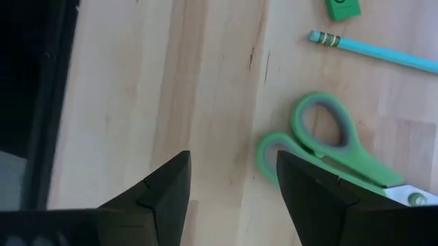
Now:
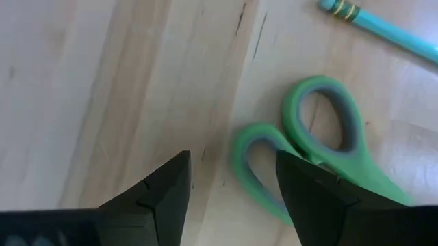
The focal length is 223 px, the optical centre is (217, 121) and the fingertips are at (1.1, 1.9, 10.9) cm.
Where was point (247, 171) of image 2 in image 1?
[269, 167]
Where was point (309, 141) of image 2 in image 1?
[313, 142]
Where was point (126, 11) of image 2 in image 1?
[173, 66]
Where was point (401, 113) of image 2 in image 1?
[388, 110]
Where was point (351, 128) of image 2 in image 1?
[345, 129]
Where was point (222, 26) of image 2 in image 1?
[238, 65]
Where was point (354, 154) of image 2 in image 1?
[350, 148]
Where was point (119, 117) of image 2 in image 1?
[176, 137]
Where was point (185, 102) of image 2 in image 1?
[220, 121]
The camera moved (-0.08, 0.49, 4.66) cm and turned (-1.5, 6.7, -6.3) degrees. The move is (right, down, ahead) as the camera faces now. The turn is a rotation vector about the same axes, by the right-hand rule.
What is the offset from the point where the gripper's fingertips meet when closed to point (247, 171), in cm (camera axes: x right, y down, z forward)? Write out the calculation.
In image 1: (269, 167)
Lens distortion: small
Without the rotation = (269, 167) rotated by (1.5, -6.7, 6.3) degrees = (237, 164)
Disparity in x = 237 - 247 = -10 px
Pixels from centre = 237 - 217 = 20 px
Depth = (focal length · move right - pixels from centre · move ahead) / disparity = (223 · (-0.08) - 20 · 4.66) / (-10) = (-17.84 - 93.2) / (-10) = -111.04 / (-10) = 11.1 cm
Right of the camera = (x - centre x) · depth / focal length = (247 - 217) · 11.1 / 223 = 1.5 cm
Down from the camera = (y - centre y) · depth / focal length = (171 - 121) · 11.1 / 223 = 2.5 cm
From the fingertips = (right, down, depth) - fingertips = (1.5, 2.5, 11.1) - (1.1, 1.9, 10.9) = (0.4, 0.6, 0.2) cm
Would closing now pinch that exact spot? yes
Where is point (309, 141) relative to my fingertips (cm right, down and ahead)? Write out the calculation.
In image 1: (313, 142)
Lens distortion: small
Without the rotation = (313, 142) rotated by (1.5, -6.7, 6.3) degrees = (281, 144)
Disparity in x = 281 - 309 = -28 px
Pixels from centre = 281 - 217 = 64 px
Depth = (focal length · move right - pixels from centre · move ahead) / disparity = (223 · (-0.08) - 64 · 4.66) / (-28) = (-17.84 - 298.24) / (-28) = -316.08 / (-28) = 11.3 cm
Right of the camera = (x - centre x) · depth / focal length = (309 - 217) · 11.3 / 223 = 4.7 cm
Down from the camera = (y - centre y) · depth / focal length = (141 - 121) · 11.3 / 223 = 1.0 cm
From the fingertips = (right, down, depth) - fingertips = (4.7, 1.0, 11.3) - (1.1, 1.9, 10.9) = (3.6, -0.9, 0.4) cm
Would closing now pinch that exact spot? maybe
